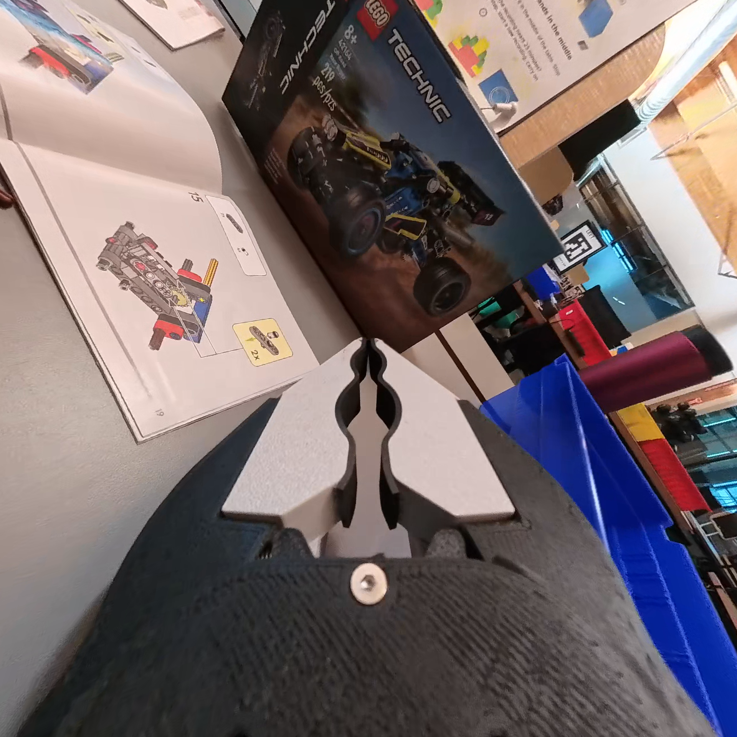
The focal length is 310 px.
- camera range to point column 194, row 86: 241 mm.
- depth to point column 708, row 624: 236 mm.
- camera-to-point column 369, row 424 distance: 208 mm.
